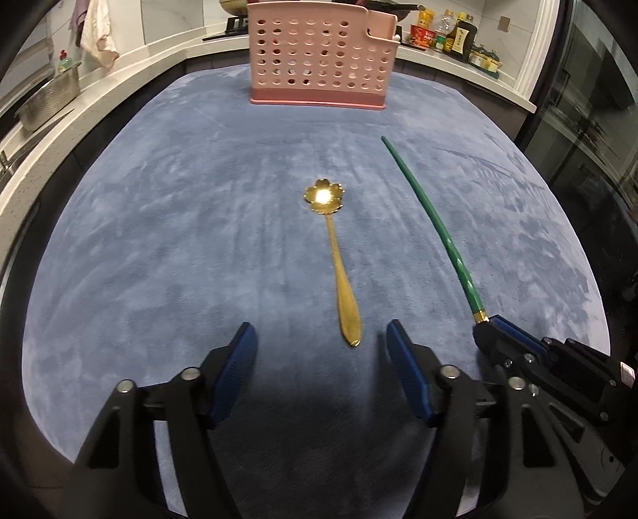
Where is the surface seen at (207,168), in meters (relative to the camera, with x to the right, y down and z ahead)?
(-0.102, -0.082, 0.197)

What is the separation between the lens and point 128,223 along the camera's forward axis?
16.0 cm

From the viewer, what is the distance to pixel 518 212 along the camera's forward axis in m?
0.21

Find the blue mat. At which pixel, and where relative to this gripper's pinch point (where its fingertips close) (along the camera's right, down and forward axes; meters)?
(179, 207), offset (-0.112, -0.076, 0.041)

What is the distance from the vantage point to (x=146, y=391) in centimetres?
6.4

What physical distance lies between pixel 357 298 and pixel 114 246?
19.2 cm

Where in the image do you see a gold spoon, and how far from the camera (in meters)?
(333,255), 0.159 meters

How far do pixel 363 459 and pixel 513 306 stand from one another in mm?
154

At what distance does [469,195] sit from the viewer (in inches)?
8.14

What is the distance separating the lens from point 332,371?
12.2cm

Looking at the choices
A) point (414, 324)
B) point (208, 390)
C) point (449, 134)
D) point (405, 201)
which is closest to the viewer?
point (208, 390)

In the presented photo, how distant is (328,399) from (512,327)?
12.3cm

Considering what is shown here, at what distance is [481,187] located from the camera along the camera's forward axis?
0.22m

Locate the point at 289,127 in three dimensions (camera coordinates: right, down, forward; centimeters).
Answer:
(-3.3, -14.2, 23.9)

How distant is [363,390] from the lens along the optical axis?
116 millimetres

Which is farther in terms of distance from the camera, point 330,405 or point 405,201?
point 405,201

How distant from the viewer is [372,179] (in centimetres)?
20.2

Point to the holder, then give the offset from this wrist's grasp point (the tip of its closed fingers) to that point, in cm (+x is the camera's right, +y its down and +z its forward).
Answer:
[319, 56], offset (0.0, -27.6, 8.9)

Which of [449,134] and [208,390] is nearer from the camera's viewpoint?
[208,390]

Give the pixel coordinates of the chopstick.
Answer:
(436, 221)

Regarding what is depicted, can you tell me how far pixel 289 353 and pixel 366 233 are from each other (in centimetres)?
9.6

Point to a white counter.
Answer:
[99,92]

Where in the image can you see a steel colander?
[48, 100]
